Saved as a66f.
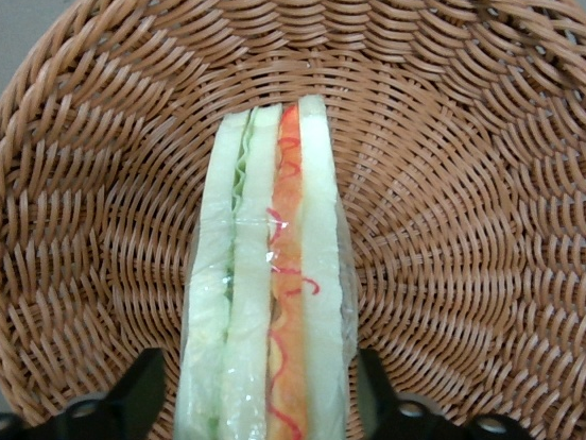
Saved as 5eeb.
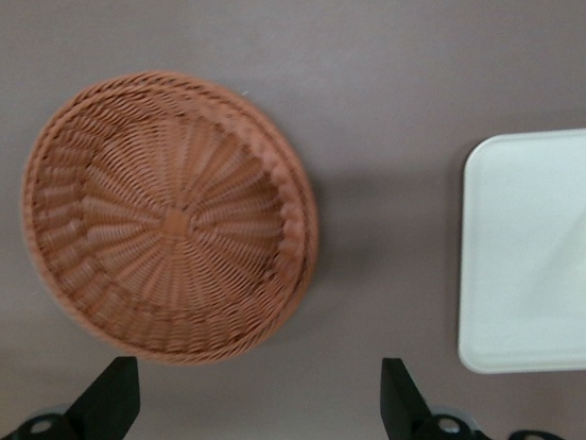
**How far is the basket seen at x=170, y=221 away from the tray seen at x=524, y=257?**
About 15.0 in apart.

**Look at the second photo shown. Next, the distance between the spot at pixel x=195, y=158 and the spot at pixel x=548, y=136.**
Somewhere around 13.9 in.

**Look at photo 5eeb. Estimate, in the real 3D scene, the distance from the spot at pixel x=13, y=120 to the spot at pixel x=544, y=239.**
Straight line: 22.6 in.

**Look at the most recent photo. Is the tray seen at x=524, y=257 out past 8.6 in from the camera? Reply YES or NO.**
YES.

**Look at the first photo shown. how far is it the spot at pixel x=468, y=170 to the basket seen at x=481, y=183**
The distance is about 0.4 in.

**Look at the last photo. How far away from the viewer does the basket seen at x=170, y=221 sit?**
It's roughly 17.4 in from the lens.

